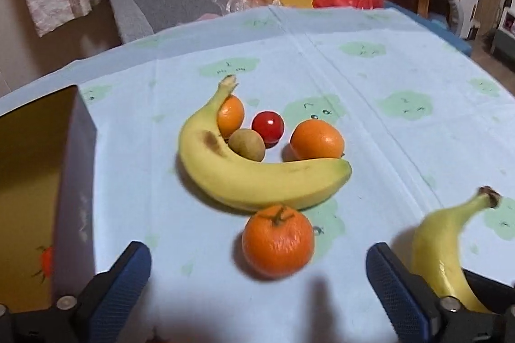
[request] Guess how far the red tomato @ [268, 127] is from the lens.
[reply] approximately 212mm
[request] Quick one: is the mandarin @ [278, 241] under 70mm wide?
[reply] yes
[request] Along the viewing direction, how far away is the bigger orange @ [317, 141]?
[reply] approximately 188mm
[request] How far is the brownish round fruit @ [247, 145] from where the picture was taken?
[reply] approximately 196mm
